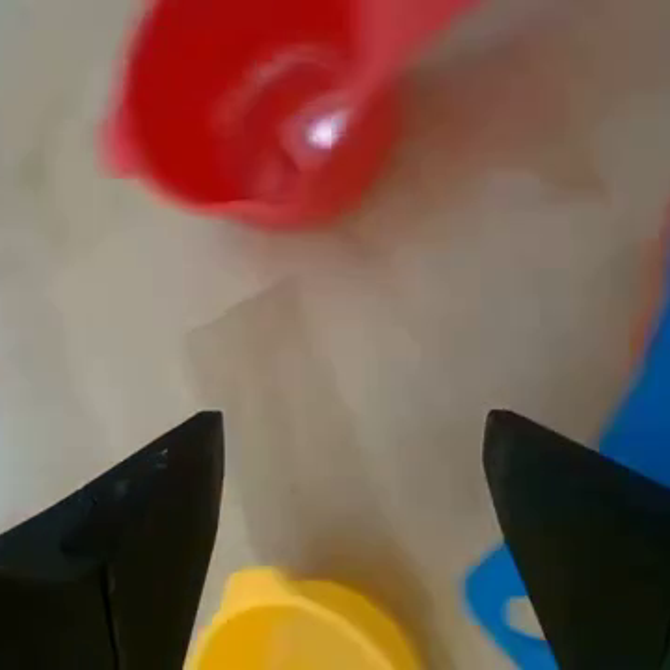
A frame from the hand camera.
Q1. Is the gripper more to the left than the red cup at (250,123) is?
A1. No

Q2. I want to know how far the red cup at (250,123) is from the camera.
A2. It's about 18.6 cm away.

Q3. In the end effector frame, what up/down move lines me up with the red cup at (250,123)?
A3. Target offset 5.5 cm up.

